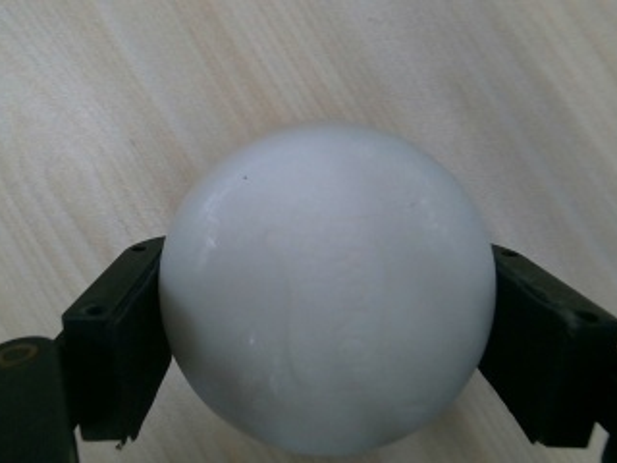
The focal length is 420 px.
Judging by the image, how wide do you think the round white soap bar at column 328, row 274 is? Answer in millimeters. approximately 62 mm
